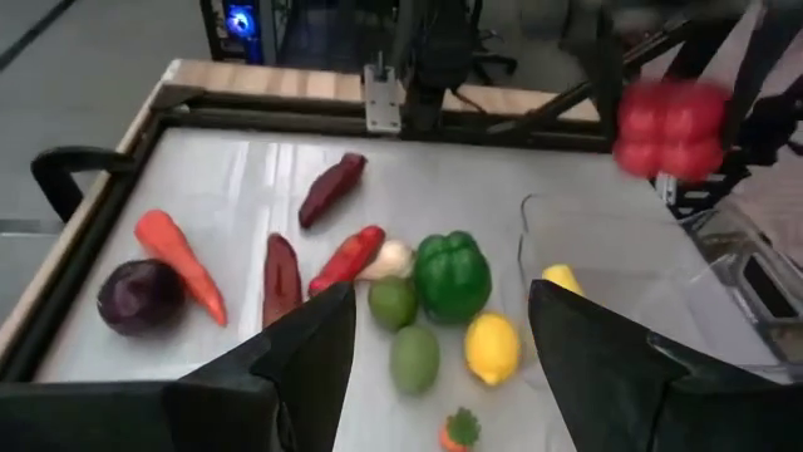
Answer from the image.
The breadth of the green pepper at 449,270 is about 7.2 centimetres.
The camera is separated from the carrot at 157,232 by 40.4 centimetres.
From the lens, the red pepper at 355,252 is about 42.2 centimetres away.
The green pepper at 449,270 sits 37.1 centimetres from the camera.
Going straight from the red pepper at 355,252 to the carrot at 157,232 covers 19.9 centimetres.
